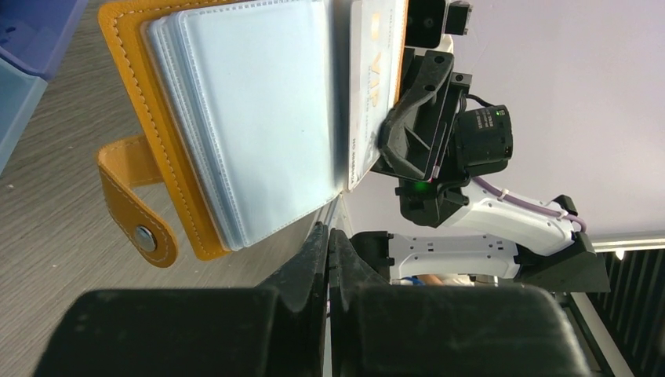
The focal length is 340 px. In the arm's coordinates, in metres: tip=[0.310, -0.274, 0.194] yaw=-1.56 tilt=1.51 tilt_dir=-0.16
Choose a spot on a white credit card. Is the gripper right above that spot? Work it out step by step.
White credit card: pixel (377, 15)
Where the gripper would land: (42, 269)
Error right in the picture ≈ -0.035 m, ignoring height (the point only appears right of the landing spot because of the viewpoint)
Error up in the picture ≈ 0.084 m
Picture right, in the arm's axes = (cos(yaw), sin(yaw)) = (cos(-1.56), sin(-1.56)) = (0.011, -1.000)
Picture up, in the arm's axes = (-sin(yaw), cos(yaw)) = (1.000, 0.011)
Move = error right × picture right + error up × picture up = -0.035 × (0.011, -1.000) + 0.084 × (1.000, 0.011) = (0.084, 0.036) m
Target = tip + move = (0.310, -0.274) + (0.084, 0.036) = (0.394, -0.238) m
Distance to move = √(0.084² + 0.036²) = 0.091 m
Lined up (within 0.02 m)? 0.091 ≥ 0.02, so no
